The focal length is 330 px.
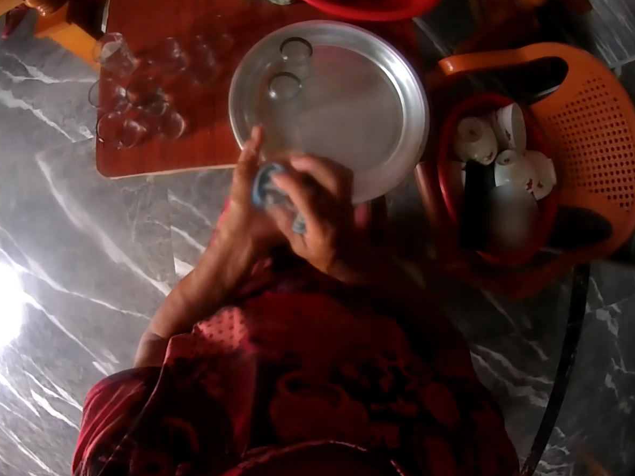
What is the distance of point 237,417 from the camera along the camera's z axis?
7.87 inches

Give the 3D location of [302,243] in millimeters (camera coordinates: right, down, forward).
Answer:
(-16, 6, 336)

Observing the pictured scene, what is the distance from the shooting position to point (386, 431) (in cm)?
20.2

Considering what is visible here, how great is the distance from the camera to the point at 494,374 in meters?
1.148

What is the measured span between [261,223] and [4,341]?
1.456m

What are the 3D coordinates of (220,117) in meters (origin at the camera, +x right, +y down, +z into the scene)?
(-0.149, -0.198, 0.494)

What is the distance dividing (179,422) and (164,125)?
1.486ft

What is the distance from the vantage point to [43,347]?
91.3 centimetres

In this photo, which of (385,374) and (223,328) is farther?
(223,328)

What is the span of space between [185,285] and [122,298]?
2.535 feet

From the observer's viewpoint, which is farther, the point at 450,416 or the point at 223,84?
the point at 223,84

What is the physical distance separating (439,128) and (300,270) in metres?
0.390

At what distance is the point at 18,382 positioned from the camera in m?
0.898

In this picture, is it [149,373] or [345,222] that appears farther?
[345,222]

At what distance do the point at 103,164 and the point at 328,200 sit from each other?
0.414 m

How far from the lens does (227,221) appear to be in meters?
0.341

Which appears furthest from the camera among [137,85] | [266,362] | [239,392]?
[137,85]

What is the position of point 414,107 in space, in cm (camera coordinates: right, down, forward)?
(16.8, -21.3, 50.1)

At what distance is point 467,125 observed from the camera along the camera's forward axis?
1.904ft

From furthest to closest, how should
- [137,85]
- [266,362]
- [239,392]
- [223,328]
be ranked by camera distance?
1. [137,85]
2. [223,328]
3. [266,362]
4. [239,392]

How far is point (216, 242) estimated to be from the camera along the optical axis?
13.70 inches

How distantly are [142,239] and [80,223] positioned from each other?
0.253 meters

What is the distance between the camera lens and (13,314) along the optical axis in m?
0.888
